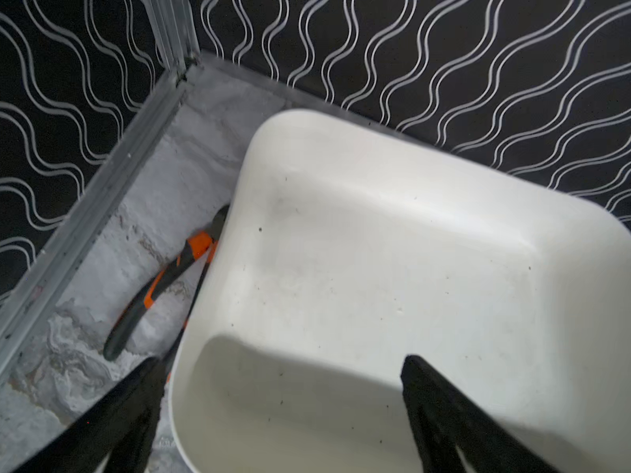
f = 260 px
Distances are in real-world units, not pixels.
What's the length of the vector from the spot at pixel column 330, row 27 to the spot at pixel column 220, row 297?
296 mm

What's the length of the vector from the spot at pixel column 577, row 336 to the spot at pixel column 407, row 251?
175 mm

What's the length of the vector from the spot at pixel column 144, row 441 to the spot at pixel column 278, row 360?
167 mm

Give the depth of the spot at pixel column 577, row 336 relative to the camera.
300 mm

Tell me if the spot at pixel column 407, row 251 is beyond 500 mm from the camera. (yes/no)
No

Estimate the distance from the camera to the spot at pixel column 220, row 297.
240 mm

For the spot at pixel column 278, row 360 and the spot at pixel column 330, row 27, which is farther from the camera?
The spot at pixel column 330, row 27

